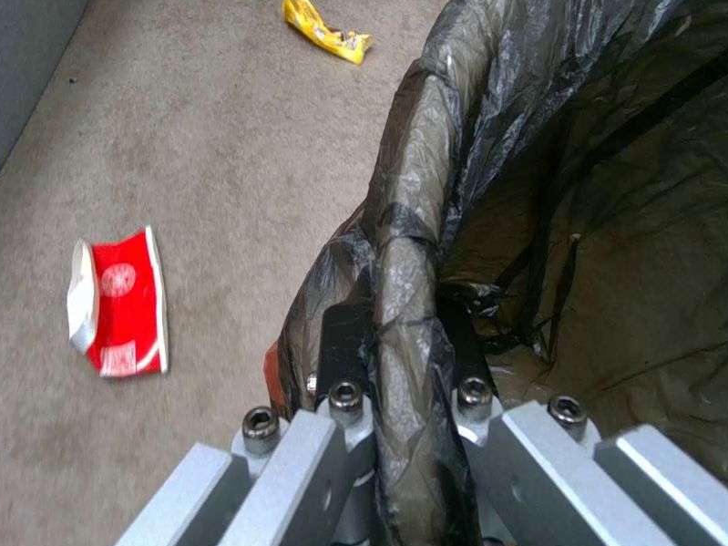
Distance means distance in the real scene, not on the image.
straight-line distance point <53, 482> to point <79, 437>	0.035 m
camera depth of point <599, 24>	0.140 m
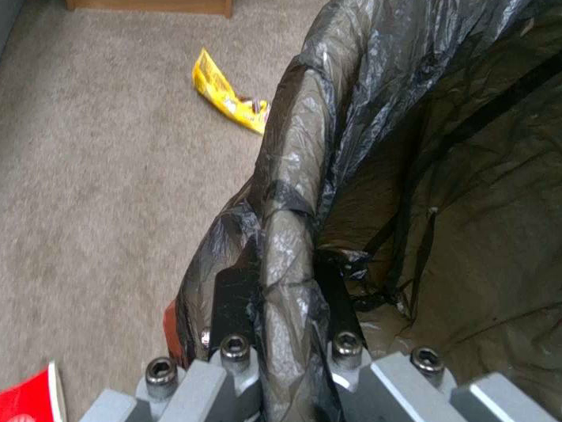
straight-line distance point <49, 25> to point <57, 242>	0.460 m
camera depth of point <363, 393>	0.094 m
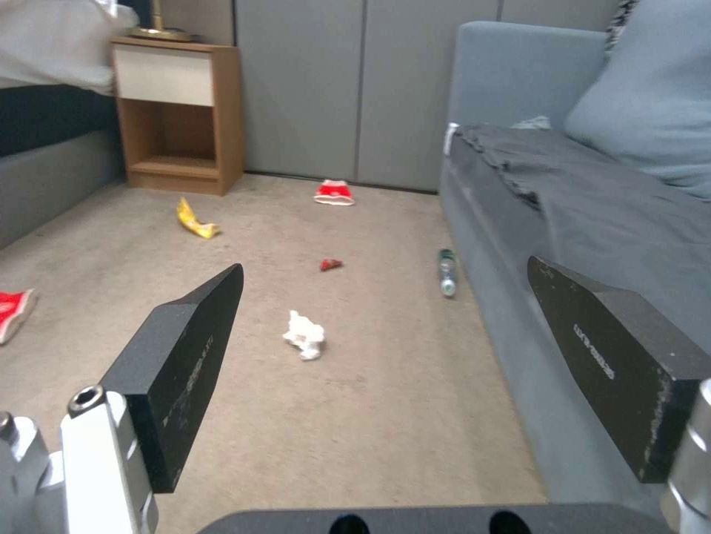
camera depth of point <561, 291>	0.117 m
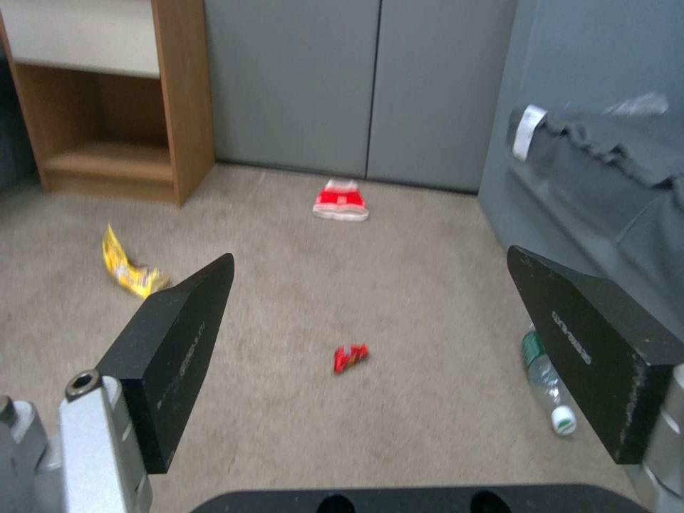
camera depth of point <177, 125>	0.903 m
